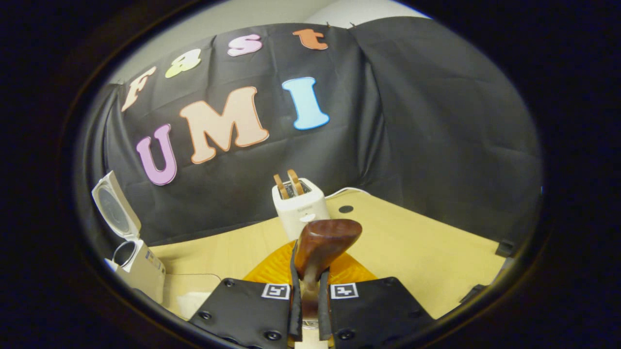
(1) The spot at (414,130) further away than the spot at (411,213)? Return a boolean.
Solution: true
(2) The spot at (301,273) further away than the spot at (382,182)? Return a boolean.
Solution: false
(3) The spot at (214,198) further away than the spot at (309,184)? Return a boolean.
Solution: true
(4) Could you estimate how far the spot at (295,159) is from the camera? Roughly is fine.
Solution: 65 centimetres
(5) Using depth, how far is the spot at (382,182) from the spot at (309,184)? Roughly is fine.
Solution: 52 centimetres
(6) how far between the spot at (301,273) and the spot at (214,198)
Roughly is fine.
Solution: 65 centimetres
